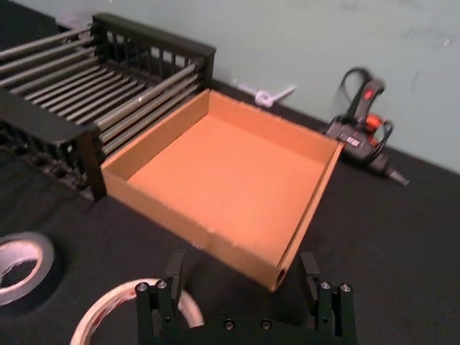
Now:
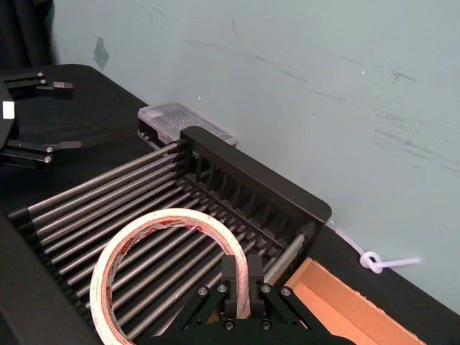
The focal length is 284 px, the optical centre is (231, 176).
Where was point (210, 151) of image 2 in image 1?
[118, 26]
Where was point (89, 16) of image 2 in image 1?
out of view
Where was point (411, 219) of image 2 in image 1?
[281, 53]
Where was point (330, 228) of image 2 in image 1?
[234, 86]
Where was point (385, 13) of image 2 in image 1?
out of view
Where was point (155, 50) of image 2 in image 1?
out of view
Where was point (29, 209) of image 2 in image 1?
out of view
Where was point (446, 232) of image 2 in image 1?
[302, 55]
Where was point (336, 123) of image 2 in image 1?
out of view
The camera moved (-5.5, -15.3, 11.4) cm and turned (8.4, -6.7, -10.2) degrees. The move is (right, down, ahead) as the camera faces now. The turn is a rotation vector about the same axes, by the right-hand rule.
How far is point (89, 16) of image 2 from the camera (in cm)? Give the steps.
Same point in image 1: out of view, so can't triangulate
Estimated depth ≈ 66.4 cm
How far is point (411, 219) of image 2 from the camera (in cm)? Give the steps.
Same point in image 1: (281, 53)
Lens distortion: small
With the camera's turn undone = (281, 53) rotated by (-8.4, 6.7, 10.2) degrees = (330, 110)
Parallax in y = 110 - 219 = -109 px
Pixels from centre = 110 - 176 = -66 px
Depth = (focal length × move down - pixels from centre × move ahead) / parallax = (284 × (-15.3) - (-66) × 11.4) / (-109) = (-4345.2 - (-752.4)) / (-109) = -3592.8 / (-109) = 33.0 cm
